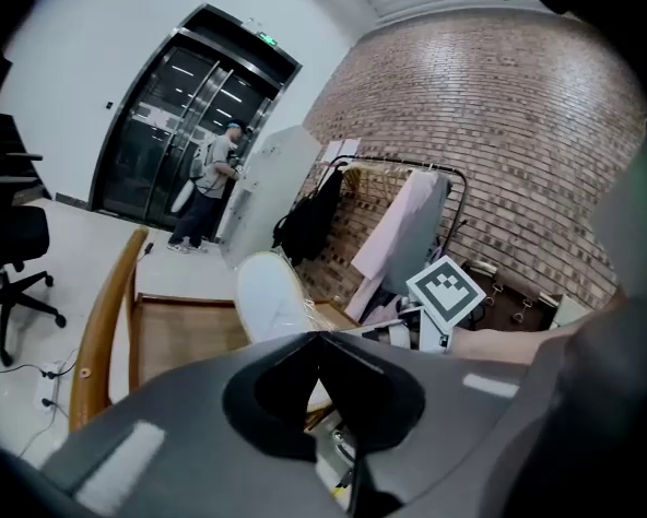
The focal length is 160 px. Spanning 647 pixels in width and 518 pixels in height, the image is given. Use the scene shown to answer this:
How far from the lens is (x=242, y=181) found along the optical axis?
5.505 ft

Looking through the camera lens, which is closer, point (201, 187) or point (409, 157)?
point (409, 157)

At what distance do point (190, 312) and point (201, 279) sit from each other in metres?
1.505

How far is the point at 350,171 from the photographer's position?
0.964 metres

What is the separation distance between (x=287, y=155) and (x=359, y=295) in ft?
5.430

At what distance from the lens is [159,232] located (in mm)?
1686

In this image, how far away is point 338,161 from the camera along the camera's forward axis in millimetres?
1407

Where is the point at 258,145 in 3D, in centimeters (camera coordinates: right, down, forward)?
(-99.1, -176.5, 215.3)

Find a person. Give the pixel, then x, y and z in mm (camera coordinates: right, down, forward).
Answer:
[220,179], at (-1161, -902, 1566)

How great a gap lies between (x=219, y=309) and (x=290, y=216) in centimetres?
108.1

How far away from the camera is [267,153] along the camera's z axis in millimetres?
1824

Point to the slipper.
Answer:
(269, 296)

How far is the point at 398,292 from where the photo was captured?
563mm

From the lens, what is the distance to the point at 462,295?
132 millimetres

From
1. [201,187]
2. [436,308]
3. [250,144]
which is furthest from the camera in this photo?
[250,144]

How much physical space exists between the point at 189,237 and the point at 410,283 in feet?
7.844

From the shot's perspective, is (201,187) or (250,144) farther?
(250,144)

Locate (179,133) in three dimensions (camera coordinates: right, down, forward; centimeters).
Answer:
(-195.6, -173.7, 146.5)

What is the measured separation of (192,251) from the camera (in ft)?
5.831
